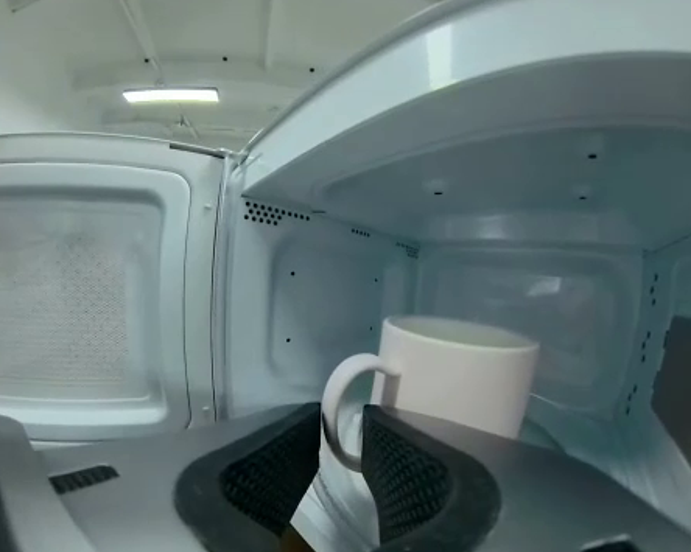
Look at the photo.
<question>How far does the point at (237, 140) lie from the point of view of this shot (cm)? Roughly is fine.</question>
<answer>348</answer>
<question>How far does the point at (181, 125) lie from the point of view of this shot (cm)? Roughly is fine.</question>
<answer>272</answer>
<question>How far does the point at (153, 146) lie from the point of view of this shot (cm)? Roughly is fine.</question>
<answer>12</answer>
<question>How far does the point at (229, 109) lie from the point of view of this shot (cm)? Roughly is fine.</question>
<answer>289</answer>
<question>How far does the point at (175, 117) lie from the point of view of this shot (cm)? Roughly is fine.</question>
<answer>266</answer>
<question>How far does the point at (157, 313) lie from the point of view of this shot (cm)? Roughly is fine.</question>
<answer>14</answer>
